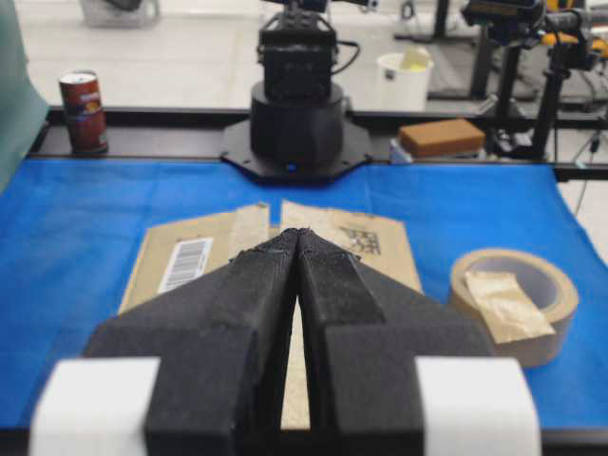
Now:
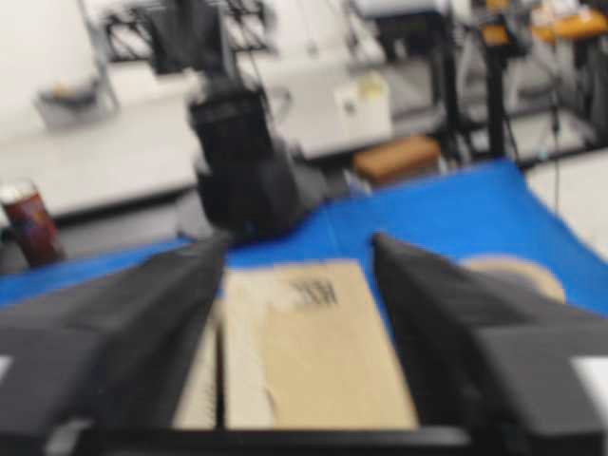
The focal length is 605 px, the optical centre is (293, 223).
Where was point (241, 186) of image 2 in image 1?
[293, 127]
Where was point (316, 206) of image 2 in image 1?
[357, 163]
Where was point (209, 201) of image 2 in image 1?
[256, 134]
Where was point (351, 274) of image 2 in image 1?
[396, 232]
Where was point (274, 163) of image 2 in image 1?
[327, 113]
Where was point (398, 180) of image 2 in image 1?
[438, 158]
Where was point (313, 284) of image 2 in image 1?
[360, 232]
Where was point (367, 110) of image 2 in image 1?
[406, 81]
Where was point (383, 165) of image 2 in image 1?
[427, 141]
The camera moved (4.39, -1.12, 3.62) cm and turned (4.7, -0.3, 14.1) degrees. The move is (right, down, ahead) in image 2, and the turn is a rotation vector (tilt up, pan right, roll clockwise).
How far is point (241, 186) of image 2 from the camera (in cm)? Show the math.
In image 1: (293, 127)
Lens distortion: small
Without the rotation = (293, 127) rotated by (-4.7, 0.3, -14.1) degrees = (279, 179)
Parallax in x = 279 − 241 = 38 px
Pixels from centre = 279 − 293 = -14 px
Depth = (focal length × move right − pixels from centre × move ahead) ÷ parallax = (605 × 4.39 − (-14) × 3.62) ÷ 38 = (2655.95 − (-50.68)) ÷ 38 = 2706.63 ÷ 38 = 71.2 cm
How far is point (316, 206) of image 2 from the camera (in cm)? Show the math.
In image 1: (357, 163)
Lens distortion: small
Without the rotation = (357, 163) rotated by (-4.7, 0.3, -14.1) degrees = (349, 198)
Parallax in x = 349 − 316 = 33 px
Pixels from centre = 349 − 293 = 56 px
Depth = (focal length × move right − pixels from centre × move ahead) ÷ parallax = (605 × 4.39 − 56 × 3.62) ÷ 33 = (2655.95 − 202.72) ÷ 33 = 2453.23 ÷ 33 = 74.3 cm
